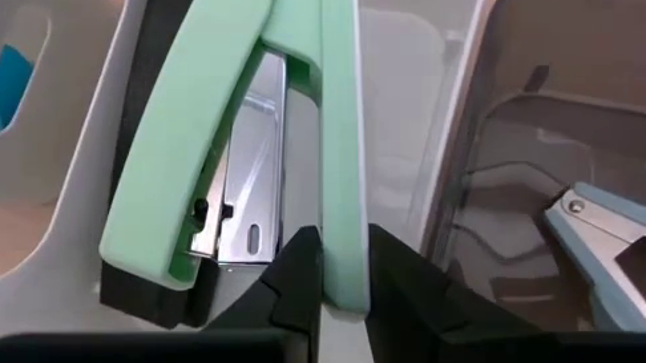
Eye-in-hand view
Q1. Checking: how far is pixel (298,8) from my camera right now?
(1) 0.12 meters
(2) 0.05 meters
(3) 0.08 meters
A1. (1)

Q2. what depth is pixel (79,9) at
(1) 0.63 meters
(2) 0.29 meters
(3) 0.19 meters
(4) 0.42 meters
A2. (3)

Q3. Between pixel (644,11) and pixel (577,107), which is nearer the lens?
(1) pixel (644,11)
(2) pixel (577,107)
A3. (1)

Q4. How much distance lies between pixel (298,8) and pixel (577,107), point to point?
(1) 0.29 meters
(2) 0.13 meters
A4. (2)

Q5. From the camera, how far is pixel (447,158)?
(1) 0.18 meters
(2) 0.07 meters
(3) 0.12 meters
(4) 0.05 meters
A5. (3)

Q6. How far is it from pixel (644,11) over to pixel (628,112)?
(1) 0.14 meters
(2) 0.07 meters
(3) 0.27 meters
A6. (2)

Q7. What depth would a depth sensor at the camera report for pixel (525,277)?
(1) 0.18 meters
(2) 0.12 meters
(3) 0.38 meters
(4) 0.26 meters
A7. (1)

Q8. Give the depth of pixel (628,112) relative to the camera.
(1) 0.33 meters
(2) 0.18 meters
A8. (2)

